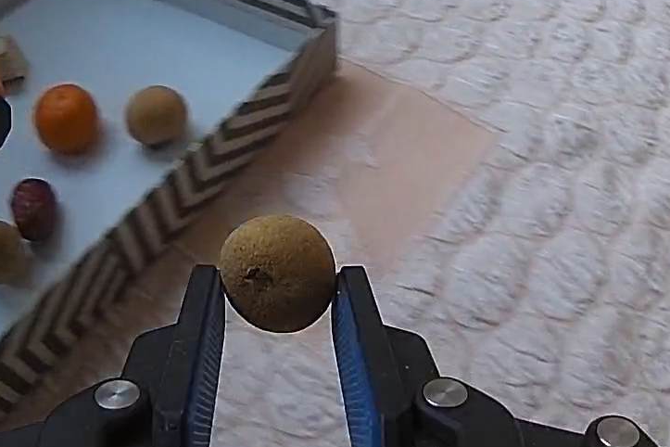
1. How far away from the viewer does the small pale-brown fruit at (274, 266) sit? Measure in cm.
11.1 cm from the camera.
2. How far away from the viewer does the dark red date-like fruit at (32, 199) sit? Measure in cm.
22.2 cm from the camera.
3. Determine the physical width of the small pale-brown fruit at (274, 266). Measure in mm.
Close to 23 mm.
